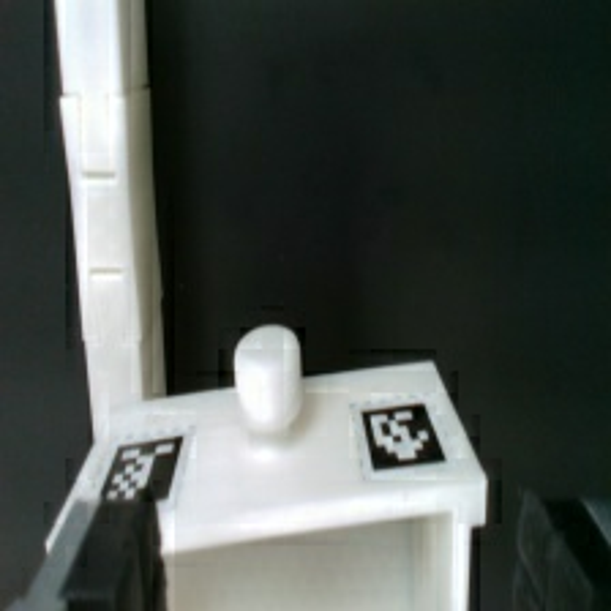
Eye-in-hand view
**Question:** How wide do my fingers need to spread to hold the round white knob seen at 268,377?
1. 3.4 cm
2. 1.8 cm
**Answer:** 2

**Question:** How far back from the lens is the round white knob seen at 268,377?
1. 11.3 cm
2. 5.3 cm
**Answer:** 1

